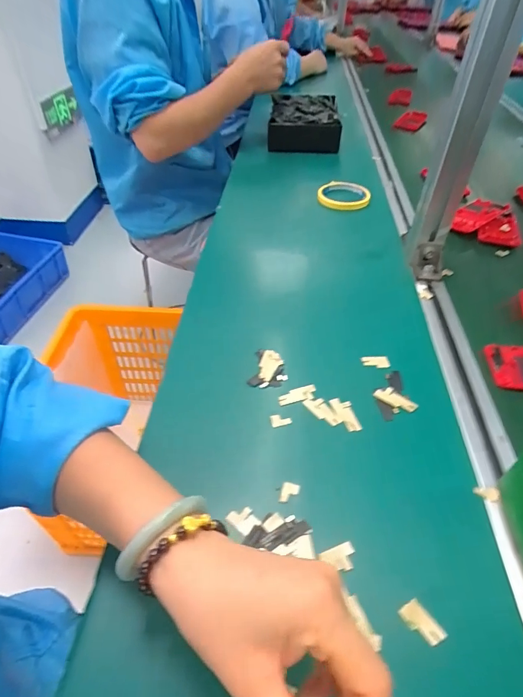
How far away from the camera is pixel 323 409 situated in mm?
400

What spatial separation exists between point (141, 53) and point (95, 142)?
0.226 metres

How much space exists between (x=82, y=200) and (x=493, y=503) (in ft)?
7.060

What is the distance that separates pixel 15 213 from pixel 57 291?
1.556ft

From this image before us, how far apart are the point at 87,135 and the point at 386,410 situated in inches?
78.45

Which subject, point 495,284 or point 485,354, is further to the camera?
point 495,284

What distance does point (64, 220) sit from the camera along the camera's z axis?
186.3 centimetres

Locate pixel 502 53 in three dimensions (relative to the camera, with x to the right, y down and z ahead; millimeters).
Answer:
(238, -290, 399)

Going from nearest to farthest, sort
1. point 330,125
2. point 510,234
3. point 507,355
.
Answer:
point 507,355
point 510,234
point 330,125

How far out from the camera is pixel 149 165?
901 mm

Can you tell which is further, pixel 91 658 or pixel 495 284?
pixel 495 284

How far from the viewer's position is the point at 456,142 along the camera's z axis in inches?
18.19

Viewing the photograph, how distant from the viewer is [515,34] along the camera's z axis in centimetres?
39.4

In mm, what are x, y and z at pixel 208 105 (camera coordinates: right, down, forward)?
(-107, -487, 810)

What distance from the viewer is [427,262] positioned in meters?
0.559

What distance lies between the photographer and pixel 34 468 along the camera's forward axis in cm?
27.1

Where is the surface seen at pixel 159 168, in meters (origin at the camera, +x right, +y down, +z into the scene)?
(-0.231, -0.406, 0.912)

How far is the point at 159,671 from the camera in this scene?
0.987 ft

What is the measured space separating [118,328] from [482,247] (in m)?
0.833

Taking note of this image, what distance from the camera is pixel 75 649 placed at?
1.007 feet

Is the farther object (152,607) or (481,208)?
(481,208)

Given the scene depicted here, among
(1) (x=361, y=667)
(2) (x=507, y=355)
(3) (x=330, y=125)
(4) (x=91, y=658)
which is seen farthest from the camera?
(3) (x=330, y=125)

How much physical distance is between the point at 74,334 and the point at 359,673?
1046mm
